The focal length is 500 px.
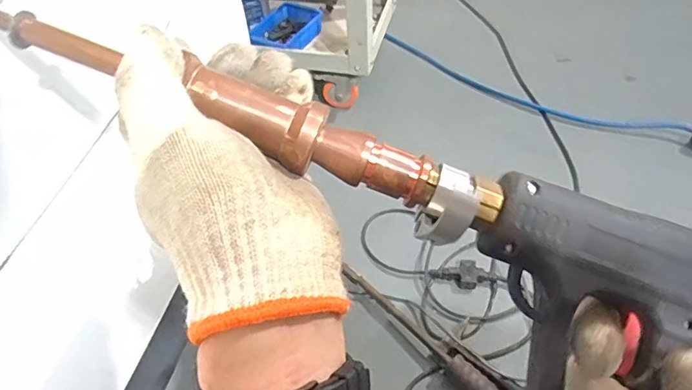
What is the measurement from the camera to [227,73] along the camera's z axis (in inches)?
10.28

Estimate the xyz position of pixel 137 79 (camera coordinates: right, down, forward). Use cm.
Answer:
(-8.2, -4.5, 19.7)

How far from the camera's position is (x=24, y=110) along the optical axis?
296 millimetres

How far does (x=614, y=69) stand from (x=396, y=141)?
0.780 metres

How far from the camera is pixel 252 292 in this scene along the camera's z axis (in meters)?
0.183

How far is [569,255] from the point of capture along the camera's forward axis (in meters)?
0.248

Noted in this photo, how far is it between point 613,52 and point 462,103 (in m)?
0.617

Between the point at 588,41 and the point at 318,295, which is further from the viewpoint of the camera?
the point at 588,41

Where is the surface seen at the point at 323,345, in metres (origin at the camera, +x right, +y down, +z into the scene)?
(-0.009, 0.061, 0.204)

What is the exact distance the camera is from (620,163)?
1.307 meters

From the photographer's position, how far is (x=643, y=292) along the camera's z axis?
0.248 m

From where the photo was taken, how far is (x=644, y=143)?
129.3 cm

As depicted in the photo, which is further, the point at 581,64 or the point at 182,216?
the point at 581,64

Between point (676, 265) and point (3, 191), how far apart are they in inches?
14.30

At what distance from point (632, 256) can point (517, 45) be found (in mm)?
1696

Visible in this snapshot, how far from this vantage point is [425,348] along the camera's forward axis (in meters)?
0.965

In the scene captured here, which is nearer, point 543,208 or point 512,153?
point 543,208

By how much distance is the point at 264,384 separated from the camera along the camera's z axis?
187 millimetres

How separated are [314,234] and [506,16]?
175.4 centimetres

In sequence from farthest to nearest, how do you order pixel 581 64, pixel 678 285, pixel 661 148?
pixel 581 64 → pixel 661 148 → pixel 678 285

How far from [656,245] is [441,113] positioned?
1237 mm

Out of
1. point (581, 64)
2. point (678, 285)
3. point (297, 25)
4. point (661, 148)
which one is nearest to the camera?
point (678, 285)

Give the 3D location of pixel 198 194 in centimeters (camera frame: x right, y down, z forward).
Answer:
(-5.3, 0.0, 18.0)
